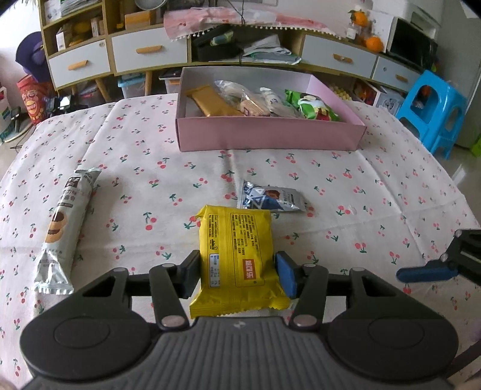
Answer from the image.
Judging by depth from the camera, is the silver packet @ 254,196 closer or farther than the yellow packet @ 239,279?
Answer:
farther
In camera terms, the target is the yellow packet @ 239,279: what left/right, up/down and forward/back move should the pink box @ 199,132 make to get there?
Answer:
right: 1.7 inches / down: 5.0 inches / back: 4.0 inches
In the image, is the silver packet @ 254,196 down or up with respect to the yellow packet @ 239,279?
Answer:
up
